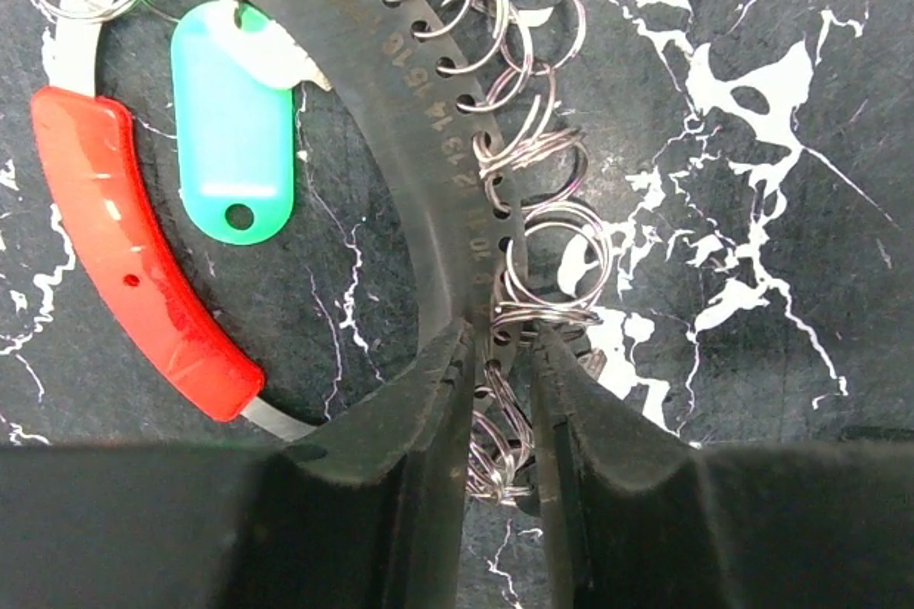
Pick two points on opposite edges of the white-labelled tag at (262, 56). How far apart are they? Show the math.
Actual size ≈ 1.1 cm
Edges: (249, 72), (285, 31)
Size in the image = √((285 − 249)² + (72 − 31)²) = 55 px
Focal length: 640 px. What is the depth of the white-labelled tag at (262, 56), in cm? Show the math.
Depth = focal length × actual size ÷ size in the image = 640 × 1.1 ÷ 55 = 12.8 cm
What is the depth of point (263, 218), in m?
0.135
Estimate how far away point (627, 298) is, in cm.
15.5
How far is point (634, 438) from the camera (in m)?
0.080
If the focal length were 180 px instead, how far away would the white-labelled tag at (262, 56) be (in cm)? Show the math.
Depth = focal length × actual size ÷ size in the image = 180 × 1.1 ÷ 55 = 3.6 cm
